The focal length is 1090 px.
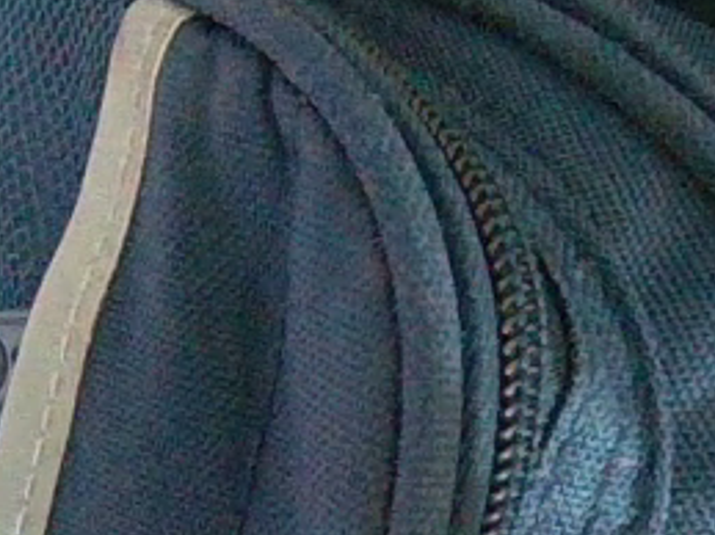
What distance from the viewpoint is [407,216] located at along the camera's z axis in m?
0.098

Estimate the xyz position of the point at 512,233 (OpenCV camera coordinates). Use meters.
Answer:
(0.014, -0.003, 0.103)

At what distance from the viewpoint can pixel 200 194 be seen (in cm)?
12.5

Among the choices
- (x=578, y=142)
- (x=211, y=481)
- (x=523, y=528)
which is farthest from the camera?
(x=578, y=142)

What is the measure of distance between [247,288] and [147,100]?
0.028m

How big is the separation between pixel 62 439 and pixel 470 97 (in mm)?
68

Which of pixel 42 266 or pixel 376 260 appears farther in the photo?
pixel 42 266

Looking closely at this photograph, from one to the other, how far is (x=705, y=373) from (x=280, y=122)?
5.3cm

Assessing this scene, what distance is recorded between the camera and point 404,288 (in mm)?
95

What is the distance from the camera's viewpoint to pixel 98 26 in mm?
137

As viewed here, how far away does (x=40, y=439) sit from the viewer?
0.125m

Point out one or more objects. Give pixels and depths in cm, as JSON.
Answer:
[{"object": "zip track", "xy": [512, 398], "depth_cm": 9.3}]

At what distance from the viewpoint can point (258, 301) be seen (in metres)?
0.119

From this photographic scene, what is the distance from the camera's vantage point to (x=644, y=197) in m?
0.131

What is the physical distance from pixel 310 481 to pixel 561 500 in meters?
0.023

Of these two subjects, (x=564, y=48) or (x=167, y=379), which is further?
(x=564, y=48)

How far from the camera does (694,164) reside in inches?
5.26

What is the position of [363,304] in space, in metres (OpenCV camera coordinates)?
(0.000, 0.004, 0.100)
